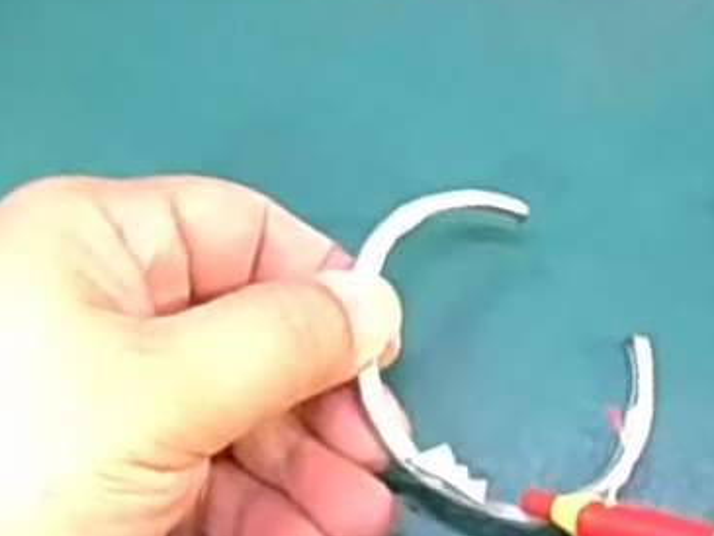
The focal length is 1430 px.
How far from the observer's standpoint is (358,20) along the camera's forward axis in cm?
31.6

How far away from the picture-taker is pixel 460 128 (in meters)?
0.307

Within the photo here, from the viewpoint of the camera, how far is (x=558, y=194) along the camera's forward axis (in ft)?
0.988

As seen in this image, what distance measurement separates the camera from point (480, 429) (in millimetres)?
288

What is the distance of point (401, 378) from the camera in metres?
0.291

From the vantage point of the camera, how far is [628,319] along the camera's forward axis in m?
0.293

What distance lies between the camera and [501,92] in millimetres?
309

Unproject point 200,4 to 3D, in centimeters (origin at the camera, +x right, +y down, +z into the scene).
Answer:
(-3.5, -5.9, 32.1)

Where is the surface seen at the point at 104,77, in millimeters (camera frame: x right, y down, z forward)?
(-55, -42, 317)

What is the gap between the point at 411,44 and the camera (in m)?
0.314

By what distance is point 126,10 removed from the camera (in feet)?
1.057

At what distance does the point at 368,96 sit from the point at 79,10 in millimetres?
69

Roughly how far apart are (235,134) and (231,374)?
0.088m

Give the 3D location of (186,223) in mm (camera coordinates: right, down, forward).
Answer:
(-30, -8, 259)
